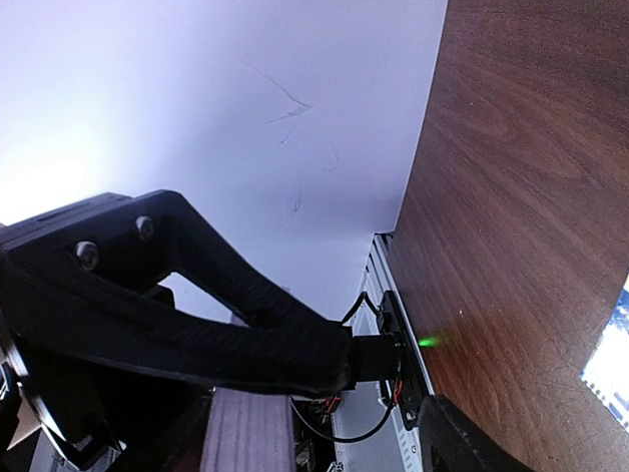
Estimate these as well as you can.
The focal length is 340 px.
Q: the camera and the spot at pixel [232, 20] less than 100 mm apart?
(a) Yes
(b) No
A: b
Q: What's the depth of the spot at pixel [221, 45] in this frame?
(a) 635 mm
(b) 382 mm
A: b
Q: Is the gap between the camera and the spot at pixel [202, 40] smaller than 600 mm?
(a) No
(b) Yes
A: b
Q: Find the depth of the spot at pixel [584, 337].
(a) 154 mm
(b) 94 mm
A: a
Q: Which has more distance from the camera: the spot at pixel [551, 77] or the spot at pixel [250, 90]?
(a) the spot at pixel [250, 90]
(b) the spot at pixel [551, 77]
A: a
